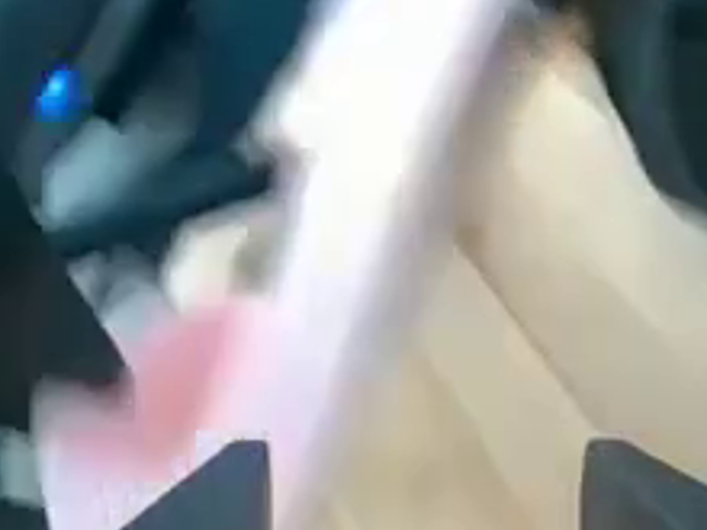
camera-nearest of the spot at (x=422, y=335) and the spot at (x=637, y=284): The spot at (x=637, y=284)
camera depth of the spot at (x=146, y=33): 32.8 inches
the spot at (x=361, y=496) range from camera: 20.3 inches
the spot at (x=432, y=441) distance from viewpoint: 19.2 inches
nearer of the spot at (x=81, y=20) and the spot at (x=17, y=329): The spot at (x=81, y=20)
distance between the spot at (x=432, y=441) and the spot at (x=637, y=284): 5.0 inches
spatial distance the spot at (x=422, y=335) to the spot at (x=146, y=33): 17.0 inches
